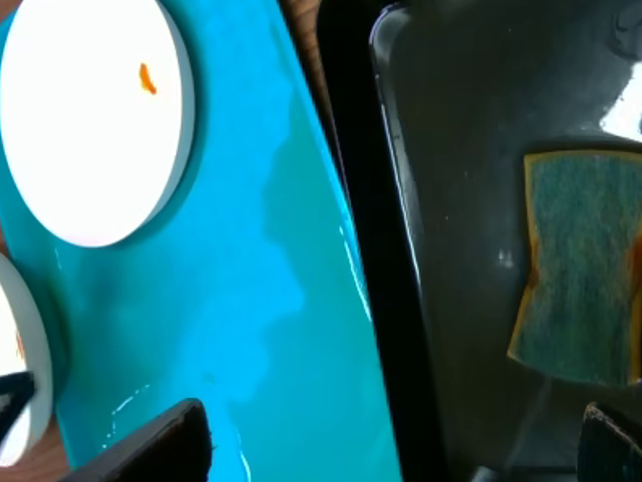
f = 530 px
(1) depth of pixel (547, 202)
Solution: 22.5 cm
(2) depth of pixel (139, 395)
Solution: 39.9 cm
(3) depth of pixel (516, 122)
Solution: 23.3 cm
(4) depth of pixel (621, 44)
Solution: 20.6 cm
